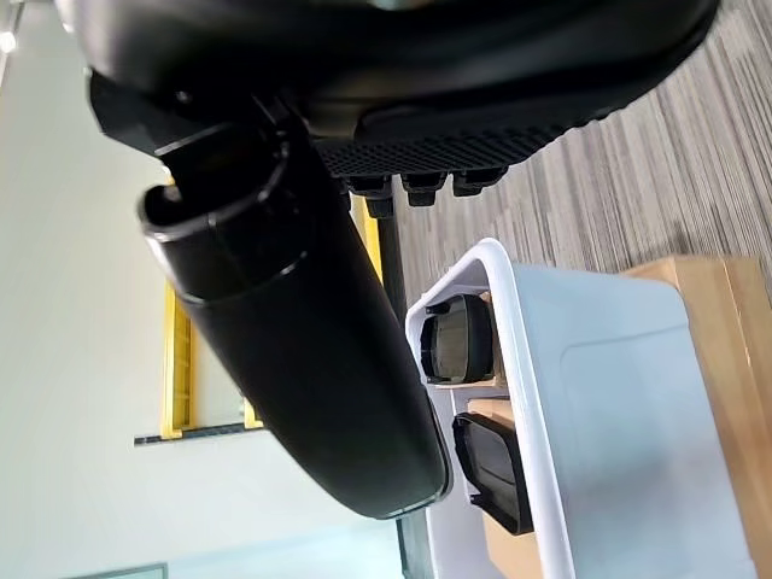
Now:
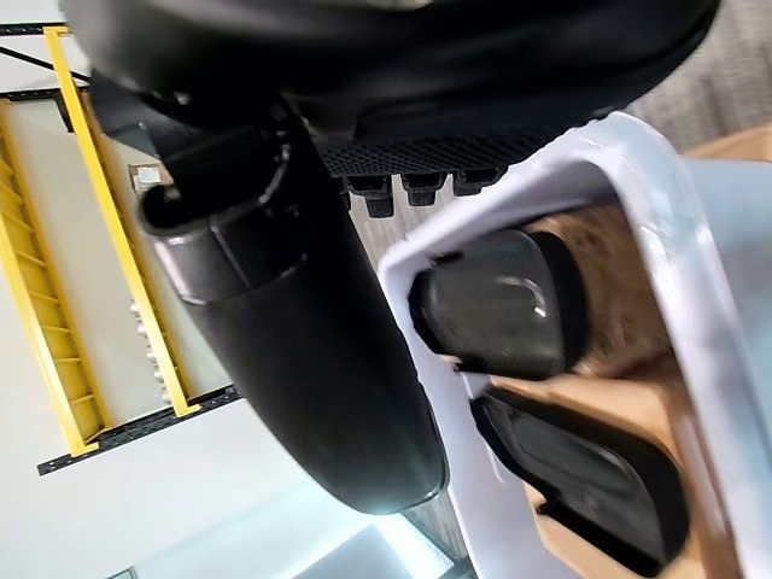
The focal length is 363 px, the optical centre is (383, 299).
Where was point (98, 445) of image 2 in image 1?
[181, 434]
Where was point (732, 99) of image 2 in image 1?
[690, 241]
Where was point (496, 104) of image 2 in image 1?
on the gripper
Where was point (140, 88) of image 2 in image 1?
on the gripper
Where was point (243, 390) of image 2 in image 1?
on the gripper
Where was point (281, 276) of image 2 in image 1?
on the gripper
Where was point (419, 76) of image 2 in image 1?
on the gripper
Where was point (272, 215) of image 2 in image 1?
on the gripper
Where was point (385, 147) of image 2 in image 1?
on the gripper
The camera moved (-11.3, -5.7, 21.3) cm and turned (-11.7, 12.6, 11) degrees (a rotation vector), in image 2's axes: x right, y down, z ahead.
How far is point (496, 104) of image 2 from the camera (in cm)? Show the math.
In image 1: it moves with the camera, so can't triangulate
Depth by eye ≈ 5.7 cm
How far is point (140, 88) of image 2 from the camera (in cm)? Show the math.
In image 1: it moves with the camera, so can't triangulate
Depth by eye ≈ 4.8 cm
